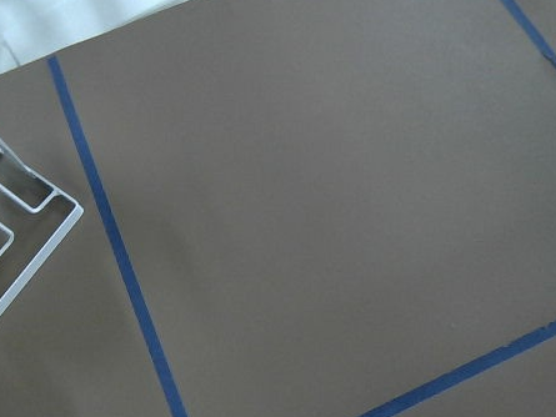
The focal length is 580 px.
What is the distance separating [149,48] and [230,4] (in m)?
0.08

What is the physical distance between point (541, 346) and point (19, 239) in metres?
0.39

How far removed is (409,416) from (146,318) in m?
0.20

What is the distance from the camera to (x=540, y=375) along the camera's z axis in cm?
40.1

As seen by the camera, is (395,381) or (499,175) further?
(499,175)

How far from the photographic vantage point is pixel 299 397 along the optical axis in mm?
399

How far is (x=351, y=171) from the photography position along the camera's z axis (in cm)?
46.2

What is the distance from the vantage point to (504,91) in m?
0.49

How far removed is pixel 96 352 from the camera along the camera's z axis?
41.4cm

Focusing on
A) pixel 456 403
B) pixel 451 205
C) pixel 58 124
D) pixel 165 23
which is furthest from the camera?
pixel 165 23

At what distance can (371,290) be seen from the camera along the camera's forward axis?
1.395ft

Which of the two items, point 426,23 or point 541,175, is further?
point 426,23

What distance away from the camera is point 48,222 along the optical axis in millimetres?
450

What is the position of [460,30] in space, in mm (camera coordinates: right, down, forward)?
(158, -154, 512)

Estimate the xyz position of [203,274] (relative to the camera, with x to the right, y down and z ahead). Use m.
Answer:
(-0.056, 0.049, 0.433)

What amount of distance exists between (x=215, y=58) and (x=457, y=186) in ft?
0.76

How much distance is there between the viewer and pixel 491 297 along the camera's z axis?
421 mm

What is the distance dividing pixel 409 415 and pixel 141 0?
0.81 metres

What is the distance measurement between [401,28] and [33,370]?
0.41 meters

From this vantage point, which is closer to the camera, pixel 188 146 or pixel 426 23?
pixel 188 146

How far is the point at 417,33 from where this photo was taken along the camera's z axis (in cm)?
51.2

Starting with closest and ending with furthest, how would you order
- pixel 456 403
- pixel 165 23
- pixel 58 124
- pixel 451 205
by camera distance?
pixel 456 403 < pixel 451 205 < pixel 58 124 < pixel 165 23

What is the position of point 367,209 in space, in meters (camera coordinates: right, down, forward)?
(0.069, 0.001, 0.449)
